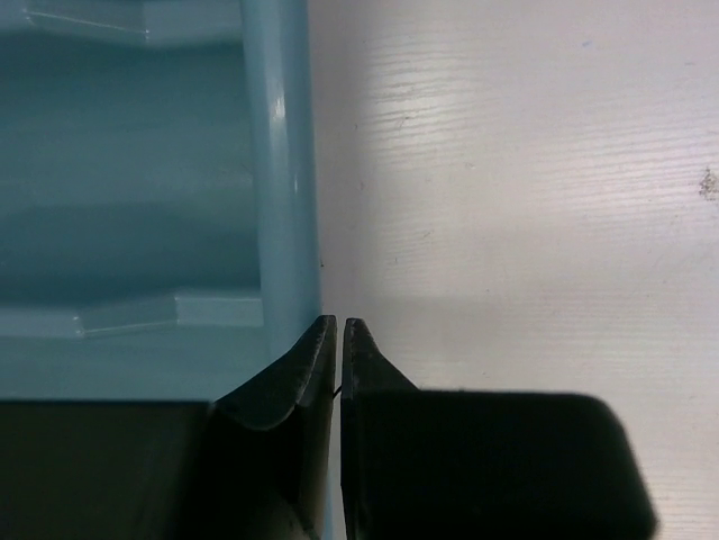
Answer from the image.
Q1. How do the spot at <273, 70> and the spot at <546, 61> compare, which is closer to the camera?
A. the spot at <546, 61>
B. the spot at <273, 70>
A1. B

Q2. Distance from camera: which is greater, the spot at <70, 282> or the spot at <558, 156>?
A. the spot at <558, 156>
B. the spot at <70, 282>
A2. B

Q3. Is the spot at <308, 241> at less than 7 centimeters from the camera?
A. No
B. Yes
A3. A

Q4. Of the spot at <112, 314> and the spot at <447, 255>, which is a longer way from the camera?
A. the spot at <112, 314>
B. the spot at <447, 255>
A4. B

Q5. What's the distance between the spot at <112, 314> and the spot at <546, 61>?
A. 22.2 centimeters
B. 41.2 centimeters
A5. A

